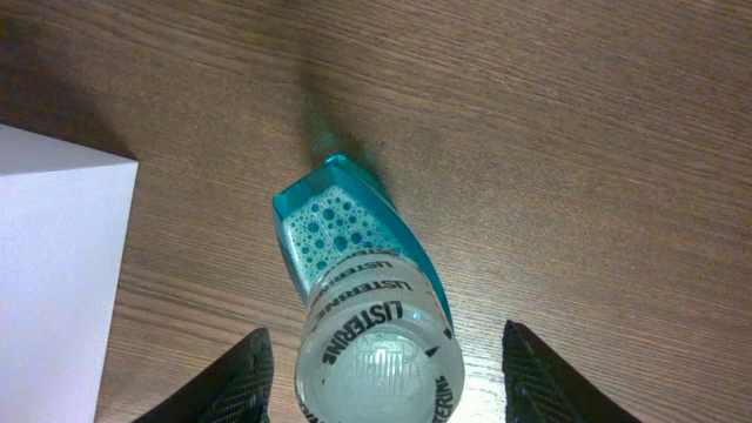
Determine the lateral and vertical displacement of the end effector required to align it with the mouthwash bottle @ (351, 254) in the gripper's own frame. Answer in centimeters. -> 0.5 cm left, 2.4 cm up
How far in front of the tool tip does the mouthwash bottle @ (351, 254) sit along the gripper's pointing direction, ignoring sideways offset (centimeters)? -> 0.7 cm
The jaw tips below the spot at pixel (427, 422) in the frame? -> no
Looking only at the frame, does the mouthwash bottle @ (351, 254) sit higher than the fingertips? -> yes
